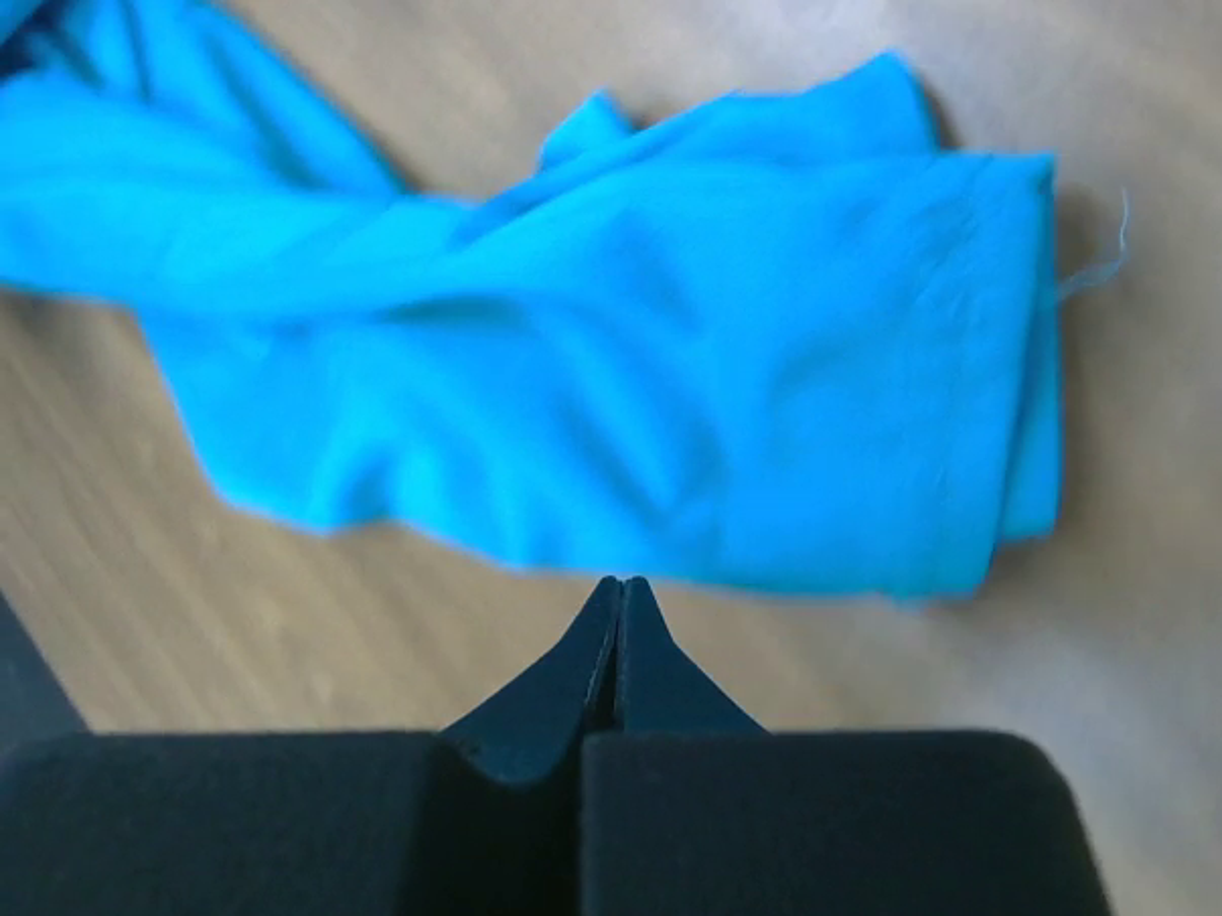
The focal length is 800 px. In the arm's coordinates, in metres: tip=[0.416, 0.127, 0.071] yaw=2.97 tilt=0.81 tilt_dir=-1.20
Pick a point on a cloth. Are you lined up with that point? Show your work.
Cloth: at (740, 349)
Spot straight below the gripper: (715, 542)
Offset right in the image ~ 0.006 m
Offset up in the image ~ 0.044 m
Image right, in the arm's axes = (cos(yaw), sin(yaw)) = (cos(2.97), sin(2.97)) = (-0.985, 0.171)
Image up, in the arm's axes = (-sin(yaw), cos(yaw)) = (-0.171, -0.985)
Move = offset right * image right + offset up * image up = 0.006 * (-0.985, 0.171) + 0.044 * (-0.171, -0.985) = (-0.013, -0.042) m
Target = tip + move = (0.416, 0.127) + (-0.013, -0.042) = (0.403, 0.085) m
Distance to move = sqrt((-0.013)**2 + (-0.042)**2) = 0.044 m
Lined up (within 0.02 m)? 0.044 >= 0.02, so no
